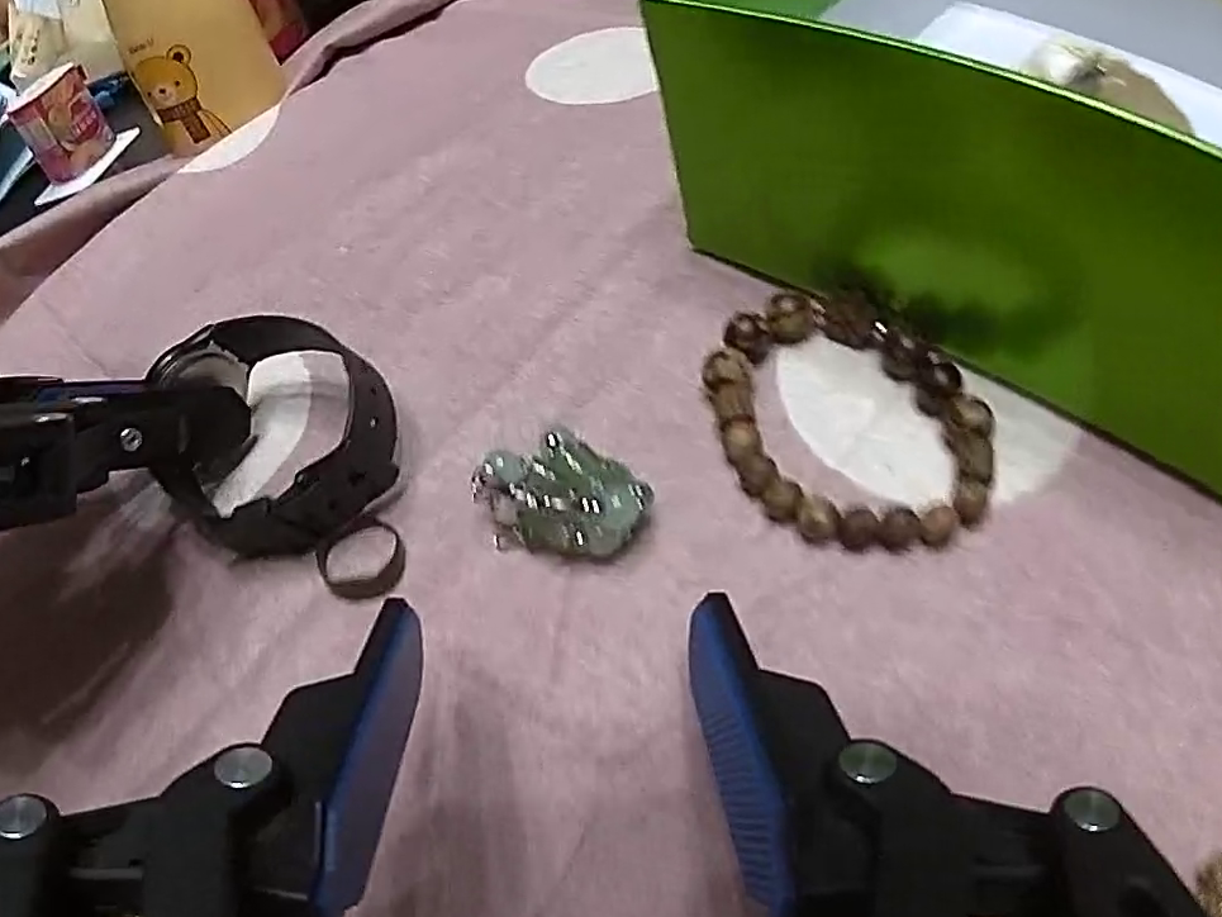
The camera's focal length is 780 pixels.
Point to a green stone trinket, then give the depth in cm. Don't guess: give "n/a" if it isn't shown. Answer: (x=567, y=495), 15 centimetres
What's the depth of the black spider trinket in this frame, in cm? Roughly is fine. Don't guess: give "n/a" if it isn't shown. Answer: n/a
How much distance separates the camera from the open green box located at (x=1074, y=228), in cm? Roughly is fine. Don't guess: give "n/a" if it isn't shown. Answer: Approximately 11 centimetres.
